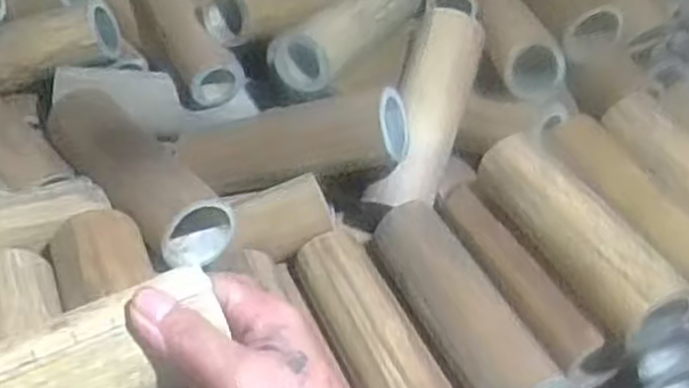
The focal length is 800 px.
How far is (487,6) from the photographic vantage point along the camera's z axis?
0.70 m

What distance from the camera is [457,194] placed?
2.098 ft

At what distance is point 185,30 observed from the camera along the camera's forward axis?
686mm

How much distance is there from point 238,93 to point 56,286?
10.78 inches

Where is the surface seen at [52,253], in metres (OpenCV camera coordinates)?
(-0.178, 0.036, 0.499)

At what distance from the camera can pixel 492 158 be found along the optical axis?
602 mm

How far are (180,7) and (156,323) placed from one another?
42.0 cm

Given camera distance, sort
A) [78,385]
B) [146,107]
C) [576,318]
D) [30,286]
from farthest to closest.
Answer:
[146,107] → [576,318] → [30,286] → [78,385]

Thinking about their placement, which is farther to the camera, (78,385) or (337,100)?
(337,100)

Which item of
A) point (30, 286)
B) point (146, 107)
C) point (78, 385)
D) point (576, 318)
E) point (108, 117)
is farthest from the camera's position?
point (146, 107)

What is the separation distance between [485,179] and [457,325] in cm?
13.0

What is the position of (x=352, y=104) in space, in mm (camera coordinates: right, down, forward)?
(6, -66, 587)

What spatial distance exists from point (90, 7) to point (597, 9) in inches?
16.79

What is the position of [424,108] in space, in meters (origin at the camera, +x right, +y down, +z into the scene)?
(0.064, -0.068, 0.637)

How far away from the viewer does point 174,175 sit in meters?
0.54

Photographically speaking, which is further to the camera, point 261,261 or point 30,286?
point 261,261

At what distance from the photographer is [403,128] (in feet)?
2.00

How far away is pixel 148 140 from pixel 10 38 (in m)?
0.23

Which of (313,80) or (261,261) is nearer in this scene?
(261,261)

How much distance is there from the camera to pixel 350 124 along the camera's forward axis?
0.59 m

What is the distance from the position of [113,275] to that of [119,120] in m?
0.16

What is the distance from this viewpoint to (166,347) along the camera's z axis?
0.34m

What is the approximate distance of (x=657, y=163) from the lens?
0.60 metres
